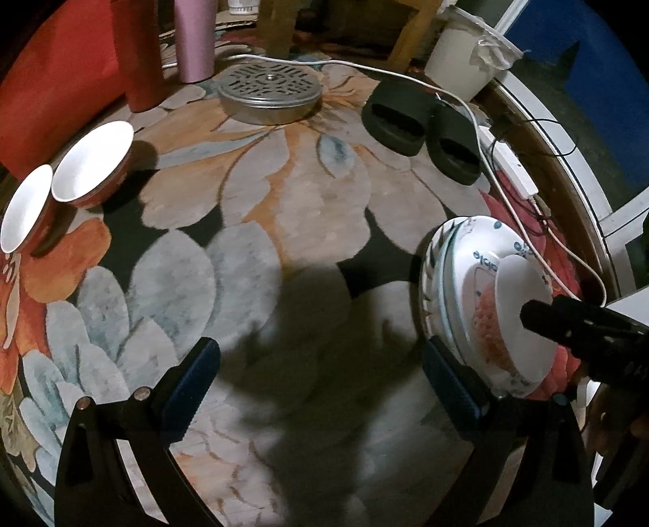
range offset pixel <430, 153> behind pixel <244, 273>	11.7 centimeters
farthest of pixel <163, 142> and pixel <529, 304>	pixel <163, 142>
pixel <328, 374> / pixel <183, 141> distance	28.5 centimeters
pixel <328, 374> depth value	18.4 centimeters
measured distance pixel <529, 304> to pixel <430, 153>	28.0 centimeters
